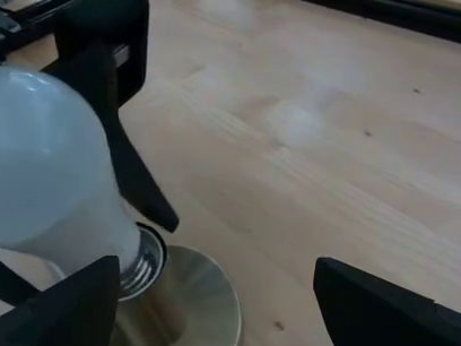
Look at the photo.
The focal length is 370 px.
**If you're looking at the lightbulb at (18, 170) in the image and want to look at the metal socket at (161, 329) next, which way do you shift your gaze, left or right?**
right

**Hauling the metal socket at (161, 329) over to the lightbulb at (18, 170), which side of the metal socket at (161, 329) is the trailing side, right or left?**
right

